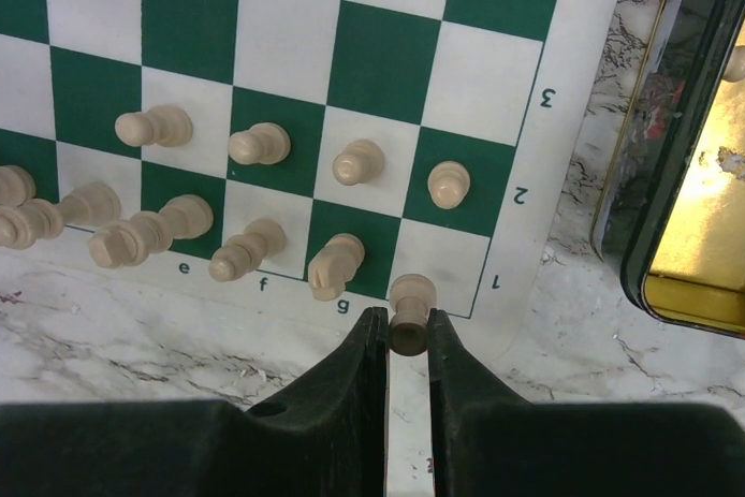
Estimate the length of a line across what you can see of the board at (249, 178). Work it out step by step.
Actual size ≈ 22.1 cm
Opposite edges: (34, 178), (563, 178)
Size in the image = 563 - 34 = 529 px
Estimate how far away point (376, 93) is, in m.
0.174
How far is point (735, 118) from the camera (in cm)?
16.4
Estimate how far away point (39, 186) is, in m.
0.199
